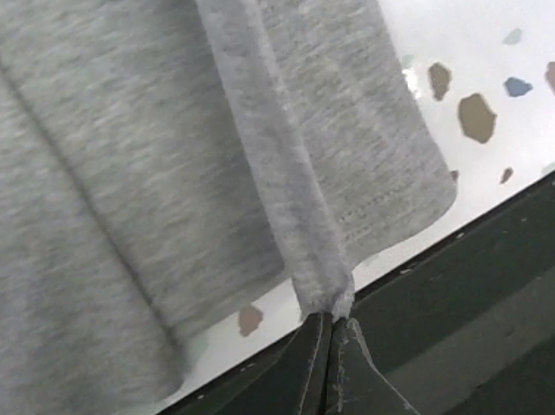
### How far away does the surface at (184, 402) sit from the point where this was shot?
7.6 inches from the camera.

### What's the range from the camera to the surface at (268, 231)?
Looks like 7.4 inches.

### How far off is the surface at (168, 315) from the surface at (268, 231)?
Close to 1.6 inches.

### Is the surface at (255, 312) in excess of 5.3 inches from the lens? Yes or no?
yes

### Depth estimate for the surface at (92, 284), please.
Its depth is about 7.0 inches.

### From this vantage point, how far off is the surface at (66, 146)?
Close to 6.7 inches.

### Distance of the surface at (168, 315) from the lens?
Estimated at 7.4 inches.

